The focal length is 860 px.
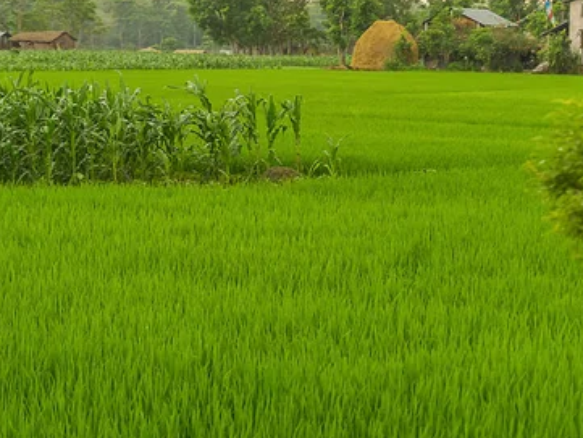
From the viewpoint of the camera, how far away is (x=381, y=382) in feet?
13.2

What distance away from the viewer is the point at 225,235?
7.61 meters

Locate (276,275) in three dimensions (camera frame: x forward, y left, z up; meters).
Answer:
(6.19, 0.11, -0.41)

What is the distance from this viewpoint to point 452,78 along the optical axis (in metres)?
46.8

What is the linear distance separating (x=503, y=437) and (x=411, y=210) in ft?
18.5

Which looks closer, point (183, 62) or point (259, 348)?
point (259, 348)

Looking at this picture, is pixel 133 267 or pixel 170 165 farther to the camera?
pixel 170 165

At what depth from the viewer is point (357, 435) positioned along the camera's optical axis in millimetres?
3520

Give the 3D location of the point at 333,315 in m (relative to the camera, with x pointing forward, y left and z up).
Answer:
(5.09, -0.25, -0.57)

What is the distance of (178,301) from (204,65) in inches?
2583

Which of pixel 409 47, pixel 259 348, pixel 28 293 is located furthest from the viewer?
pixel 409 47

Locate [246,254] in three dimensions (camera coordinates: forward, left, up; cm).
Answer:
(682, 36, -28)

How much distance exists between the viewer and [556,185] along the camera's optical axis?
1973mm

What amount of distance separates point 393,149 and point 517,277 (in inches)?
335

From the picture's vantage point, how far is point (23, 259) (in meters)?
6.55

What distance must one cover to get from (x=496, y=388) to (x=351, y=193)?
20.9 feet

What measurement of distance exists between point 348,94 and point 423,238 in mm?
24616

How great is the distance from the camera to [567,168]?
1.93 meters

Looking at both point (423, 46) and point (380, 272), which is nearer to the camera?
point (380, 272)

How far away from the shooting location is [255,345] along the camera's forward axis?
4.58m

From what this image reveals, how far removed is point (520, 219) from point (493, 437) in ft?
18.0

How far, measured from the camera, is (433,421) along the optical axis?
11.9 feet

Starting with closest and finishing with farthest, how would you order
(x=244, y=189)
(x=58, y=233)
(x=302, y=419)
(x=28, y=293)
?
(x=302, y=419) < (x=28, y=293) < (x=58, y=233) < (x=244, y=189)
